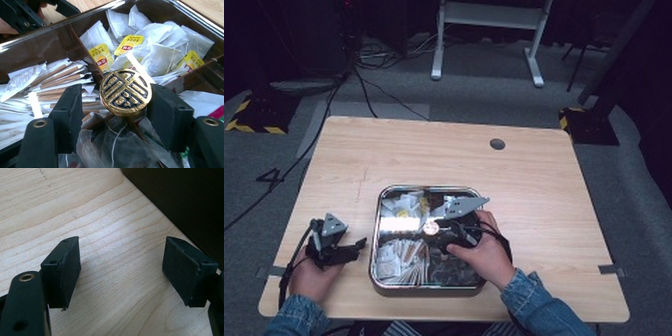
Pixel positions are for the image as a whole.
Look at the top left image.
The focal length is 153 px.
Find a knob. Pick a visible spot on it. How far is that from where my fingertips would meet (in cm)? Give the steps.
Where the fingertips would meet: pixel (114, 92), depth ≈ 11.2 cm
Knob: pixel (125, 92), depth ≈ 9.2 cm
Forward = object depth − fingertip depth = 9.2 − 11.2 = -2.0 cm
Right of the fingertips ≈ 0.5 cm
Down from the fingertips ≈ -0.2 cm
Straight-line distance = √(forward² + right² + down²) = √((-2.0)² + 0.5² + (-0.2)²) = 2.1 cm
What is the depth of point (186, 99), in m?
0.151
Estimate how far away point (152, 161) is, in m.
0.098
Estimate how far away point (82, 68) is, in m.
0.170
